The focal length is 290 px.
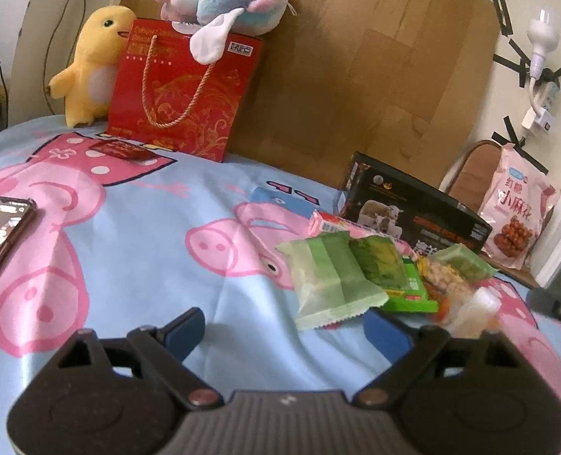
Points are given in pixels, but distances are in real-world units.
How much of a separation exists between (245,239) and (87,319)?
13.5 centimetres

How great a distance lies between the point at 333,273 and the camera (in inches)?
7.30

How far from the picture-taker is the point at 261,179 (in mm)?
392

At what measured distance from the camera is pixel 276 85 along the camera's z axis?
45.0 cm

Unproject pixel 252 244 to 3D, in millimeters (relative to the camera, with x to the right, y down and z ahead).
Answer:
(-22, 14, 224)

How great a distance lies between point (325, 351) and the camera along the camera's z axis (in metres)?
0.158

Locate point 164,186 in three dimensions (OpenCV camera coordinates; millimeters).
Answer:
(-118, -43, 276)

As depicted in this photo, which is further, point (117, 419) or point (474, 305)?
point (474, 305)

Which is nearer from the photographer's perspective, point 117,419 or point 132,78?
point 117,419

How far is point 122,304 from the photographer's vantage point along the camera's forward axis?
0.457ft

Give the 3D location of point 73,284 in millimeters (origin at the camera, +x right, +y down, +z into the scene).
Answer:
(-122, 31, 134)

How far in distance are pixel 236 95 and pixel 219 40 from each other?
8.9 centimetres

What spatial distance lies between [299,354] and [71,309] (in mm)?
132

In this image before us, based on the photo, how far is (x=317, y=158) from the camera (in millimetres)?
506

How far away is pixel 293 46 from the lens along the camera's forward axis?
0.417 metres

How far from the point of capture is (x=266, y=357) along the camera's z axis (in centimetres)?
14.3

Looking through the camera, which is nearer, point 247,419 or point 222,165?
point 247,419

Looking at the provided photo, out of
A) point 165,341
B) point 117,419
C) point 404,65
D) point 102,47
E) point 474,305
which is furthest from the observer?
point 404,65

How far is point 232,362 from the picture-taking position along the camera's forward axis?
134mm

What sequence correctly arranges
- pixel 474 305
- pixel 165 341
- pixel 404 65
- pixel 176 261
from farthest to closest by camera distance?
pixel 404 65 → pixel 474 305 → pixel 176 261 → pixel 165 341

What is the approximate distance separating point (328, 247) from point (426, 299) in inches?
3.67

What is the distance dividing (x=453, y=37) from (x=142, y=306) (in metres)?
0.597

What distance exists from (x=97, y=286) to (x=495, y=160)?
2.168 feet
